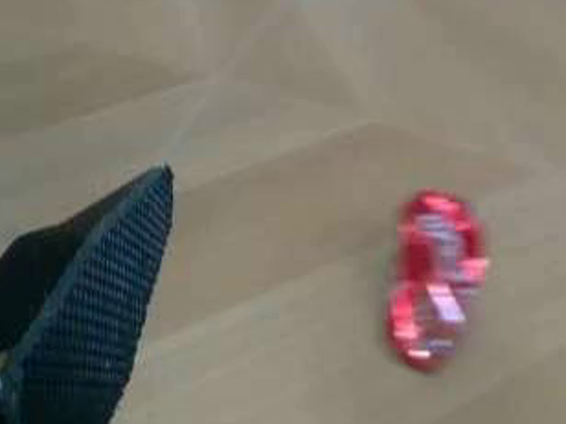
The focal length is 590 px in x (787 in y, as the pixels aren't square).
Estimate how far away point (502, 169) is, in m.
0.617
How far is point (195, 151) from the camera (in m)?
0.634
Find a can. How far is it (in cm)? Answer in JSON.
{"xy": [434, 278], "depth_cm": 47.2}
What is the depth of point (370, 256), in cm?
54.7
